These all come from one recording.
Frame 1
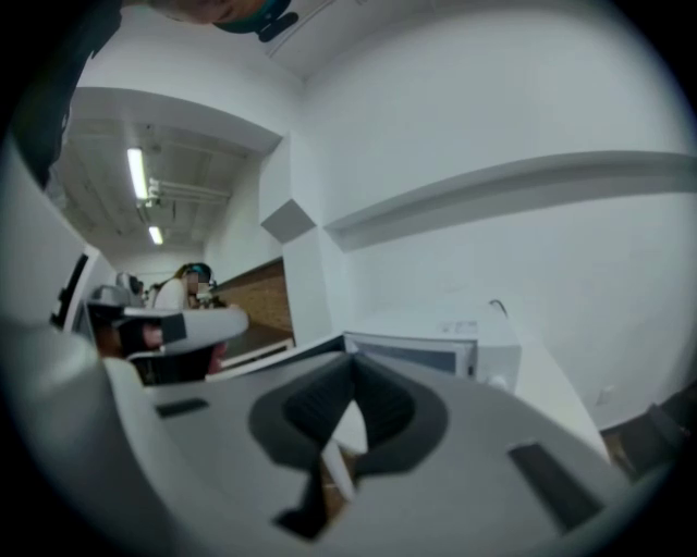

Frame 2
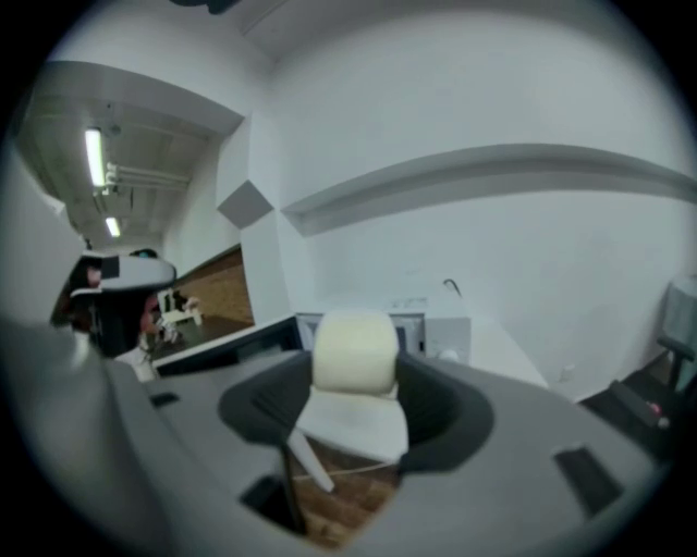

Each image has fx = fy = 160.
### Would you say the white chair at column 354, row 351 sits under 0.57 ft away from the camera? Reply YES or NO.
YES.

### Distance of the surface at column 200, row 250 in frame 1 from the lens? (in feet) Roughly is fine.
Roughly 14 ft.

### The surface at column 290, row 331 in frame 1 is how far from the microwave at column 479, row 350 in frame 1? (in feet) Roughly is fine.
Roughly 5 ft.

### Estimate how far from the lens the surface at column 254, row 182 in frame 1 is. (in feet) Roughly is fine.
Roughly 5 ft.

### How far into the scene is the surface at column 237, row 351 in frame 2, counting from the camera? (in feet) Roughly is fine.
Roughly 1 ft.

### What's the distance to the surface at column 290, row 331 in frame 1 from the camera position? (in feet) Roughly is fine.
Roughly 5 ft.

